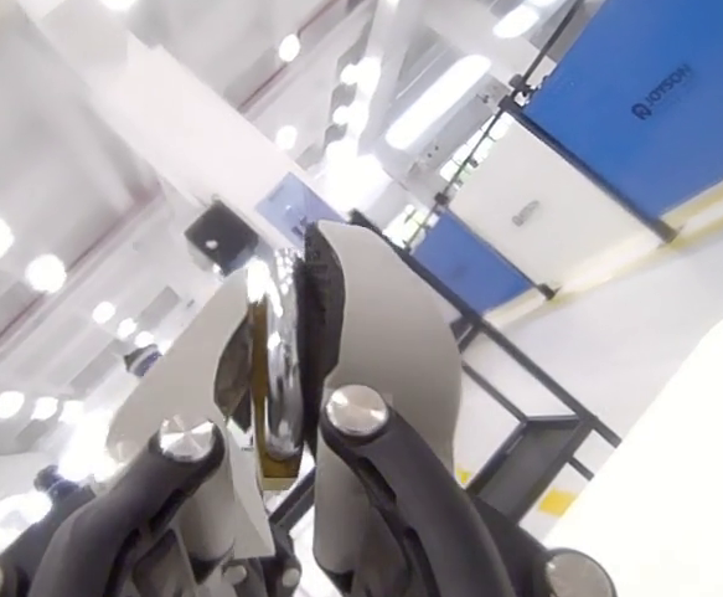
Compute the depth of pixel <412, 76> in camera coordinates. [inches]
The camera is 223.6 in from pixel <412, 76>.
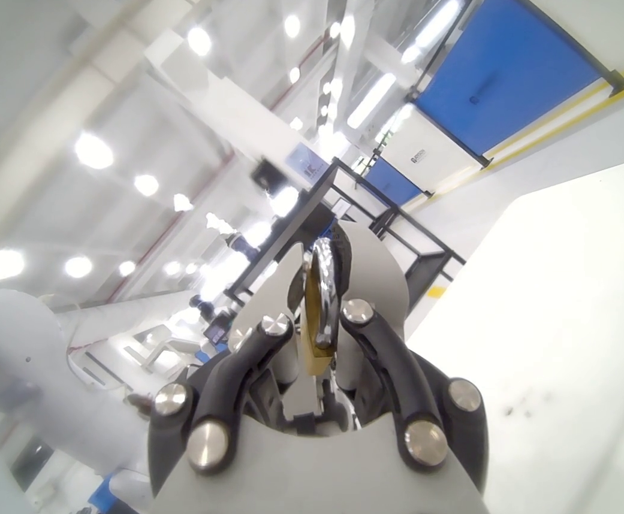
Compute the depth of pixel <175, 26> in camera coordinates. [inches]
The camera is 90.7 in from pixel <175, 26>.
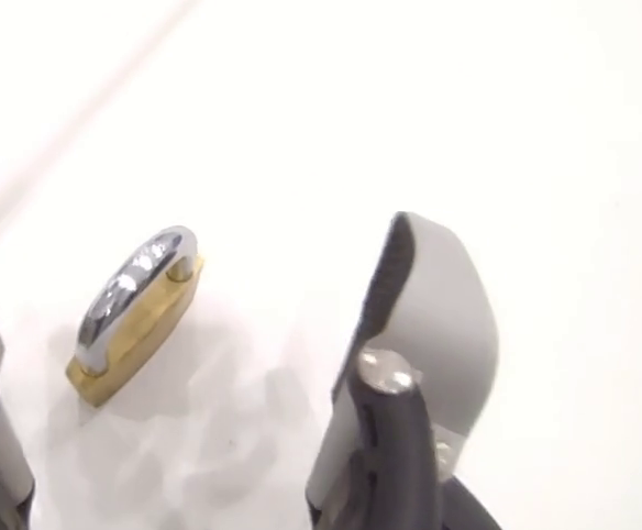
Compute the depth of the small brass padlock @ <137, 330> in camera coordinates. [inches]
The camera is 5.0 in from the small brass padlock @ <137, 330>.
